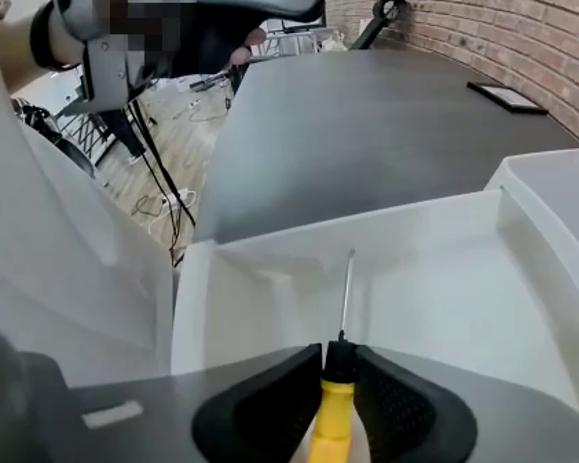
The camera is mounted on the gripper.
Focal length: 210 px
Along the viewing direction, how far away is the box near (477,301)? No need to be exact. Answer 'absent' if you can't see it. 10 centimetres
Need depth of the screwdriver from the camera. No need to be exact. Answer 'absent' if you can't see it. 9 centimetres
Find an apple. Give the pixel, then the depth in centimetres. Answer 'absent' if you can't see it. absent
The point at (270,382) — depth? No need to be exact. 7 centimetres
